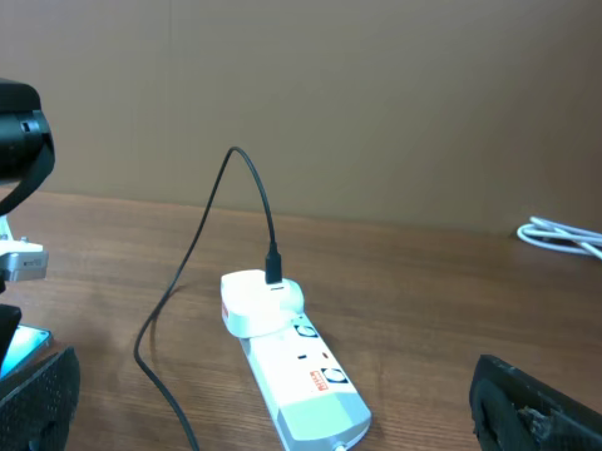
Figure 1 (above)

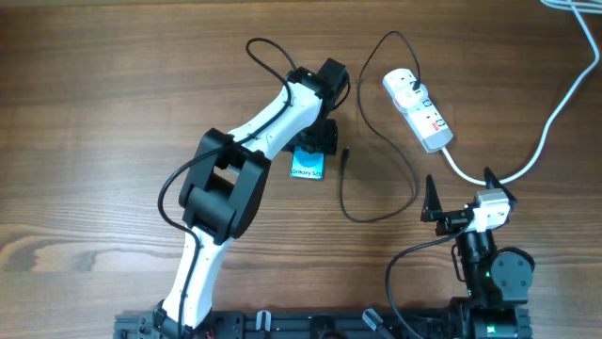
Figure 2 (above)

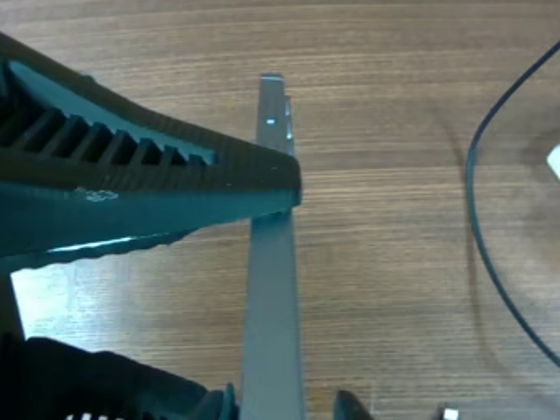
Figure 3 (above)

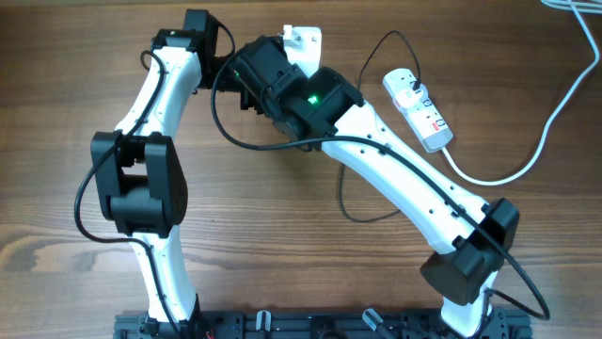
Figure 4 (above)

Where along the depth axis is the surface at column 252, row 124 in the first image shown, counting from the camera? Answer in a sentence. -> The scene depth at the surface at column 252, row 124 in the first image shown is 59.5cm.
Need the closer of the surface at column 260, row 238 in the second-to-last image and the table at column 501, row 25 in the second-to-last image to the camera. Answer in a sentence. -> In the depth comparison of the surface at column 260, row 238 in the second-to-last image and the table at column 501, row 25 in the second-to-last image, the closer one is the surface at column 260, row 238 in the second-to-last image.
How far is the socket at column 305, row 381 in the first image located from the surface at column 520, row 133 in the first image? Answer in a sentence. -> The vector from the socket at column 305, row 381 in the first image to the surface at column 520, row 133 in the first image has a length of 47.7cm.
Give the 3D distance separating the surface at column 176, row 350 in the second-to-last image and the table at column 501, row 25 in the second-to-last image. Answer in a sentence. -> The Euclidean distance from the surface at column 176, row 350 in the second-to-last image to the table at column 501, row 25 in the second-to-last image measures 33.6cm.
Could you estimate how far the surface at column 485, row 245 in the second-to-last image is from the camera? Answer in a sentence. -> The camera is separated from the surface at column 485, row 245 in the second-to-last image by 35.5cm.
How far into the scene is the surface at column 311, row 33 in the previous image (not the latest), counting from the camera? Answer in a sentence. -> Along the camera's viewing axis, the surface at column 311, row 33 in the previous image (not the latest) is 40.6cm out.
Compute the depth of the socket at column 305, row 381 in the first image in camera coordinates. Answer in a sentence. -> From the lens, the socket at column 305, row 381 in the first image is about 30.7cm away.
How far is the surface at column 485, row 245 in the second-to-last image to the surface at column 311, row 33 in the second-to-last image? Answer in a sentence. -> Taking depth into account, the surface at column 485, row 245 in the second-to-last image and the surface at column 311, row 33 in the second-to-last image are 20.1cm apart.
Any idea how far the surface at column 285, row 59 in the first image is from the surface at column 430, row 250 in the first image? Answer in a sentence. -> In the real scene, the surface at column 285, row 59 in the first image and the surface at column 430, row 250 in the first image are separated by 33.2cm, point to point.
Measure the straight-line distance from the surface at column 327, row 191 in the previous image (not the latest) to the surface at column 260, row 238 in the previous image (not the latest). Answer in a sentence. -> Measured point to point, the surface at column 327, row 191 in the previous image (not the latest) and the surface at column 260, row 238 in the previous image (not the latest) are 27.2cm apart.
